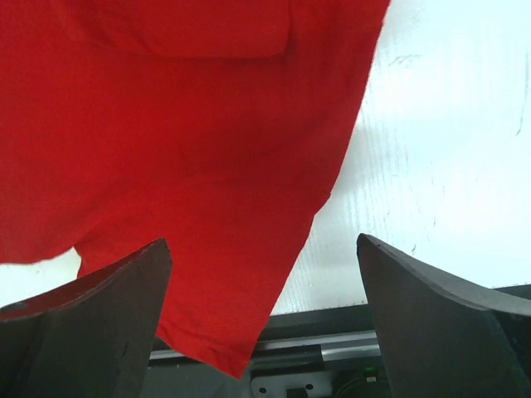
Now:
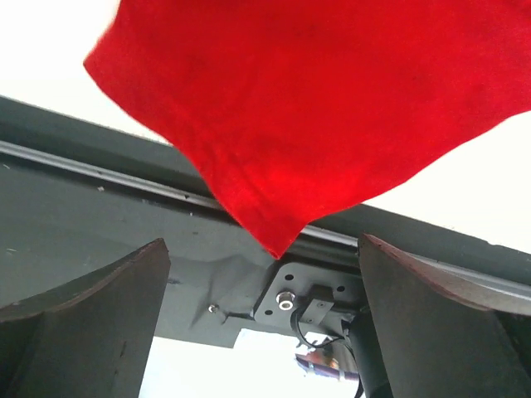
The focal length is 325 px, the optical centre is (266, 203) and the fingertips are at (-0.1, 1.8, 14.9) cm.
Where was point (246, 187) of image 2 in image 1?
[192, 338]
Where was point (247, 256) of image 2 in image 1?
[229, 383]
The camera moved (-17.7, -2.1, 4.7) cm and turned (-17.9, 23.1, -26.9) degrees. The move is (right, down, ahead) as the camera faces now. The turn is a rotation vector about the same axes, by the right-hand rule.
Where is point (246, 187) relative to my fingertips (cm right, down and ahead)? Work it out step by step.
In image 1: (192, 338)
Lens distortion: small
Without the rotation = (192, 338) rotated by (17.9, -23.1, 26.9) degrees = (3, 161)
Shift in x = 3 − 246 = -243 px
Pixels from centre = 3 − 266 = -263 px
Depth = (focal length × move right − pixels from centre × move ahead) / shift = (325 × (-17.7) − (-263) × 4.7) / (-243) = (-5752.5 − (-1236.1)) / (-243) = -4516.4 / (-243) = 18.6 cm
Right of the camera = (x − centre x) × depth / focal length = (246 − 266) × 18.6 / 325 = -1.1 cm
Down from the camera = (y − centre y) × depth / focal length = (187 − 203) × 18.6 / 325 = -0.9 cm
Offset = (right, down, depth) − fingertips = (-1.1, -0.9, 18.6) − (-0.1, 1.8, 14.9) = (-1.0, -2.7, 3.7) cm
Is that point where the fingertips would close? no
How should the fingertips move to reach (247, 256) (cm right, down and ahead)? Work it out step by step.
In image 1: (229, 383)
Lens distortion: small
Without the rotation = (229, 383) rotated by (17.9, -23.1, 26.9) degrees = (34, 220)
Shift in x = 34 − 247 = -213 px
Pixels from centre = 34 − 266 = -232 px
Depth = (focal length × move right − pixels from centre × move ahead) / shift = (325 × (-17.7) − (-232) × 4.7) / (-213) = (-5752.5 − (-1090.4)) / (-213) = -4662.1 / (-213) = 21.9 cm
Right of the camera = (x − centre x) × depth / focal length = (247 − 266) × 21.9 / 325 = -1.3 cm
Down from the camera = (y − centre y) × depth / focal length = (256 − 203) × 21.9 / 325 = 3.6 cm
Offset = (right, down, depth) − fingertips = (-1.3, 3.6, 21.9) − (-0.1, 1.8, 14.9) = (-1.2, 1.8, 7.0) cm
Is that point where the fingertips would close? no
